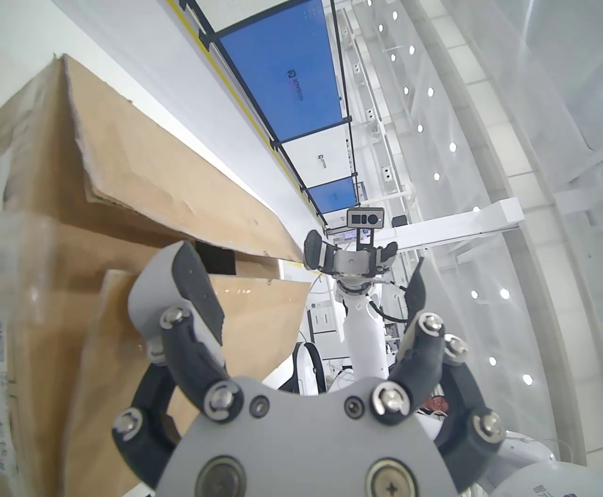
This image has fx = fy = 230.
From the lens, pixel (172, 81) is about 1.39 m away.
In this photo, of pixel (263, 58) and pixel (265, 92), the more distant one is pixel (265, 92).
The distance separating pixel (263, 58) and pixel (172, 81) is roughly 1.06 m.
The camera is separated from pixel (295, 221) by 3.60 m.
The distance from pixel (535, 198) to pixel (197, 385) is 5.70 m.
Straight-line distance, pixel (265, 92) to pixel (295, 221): 1.78 m.
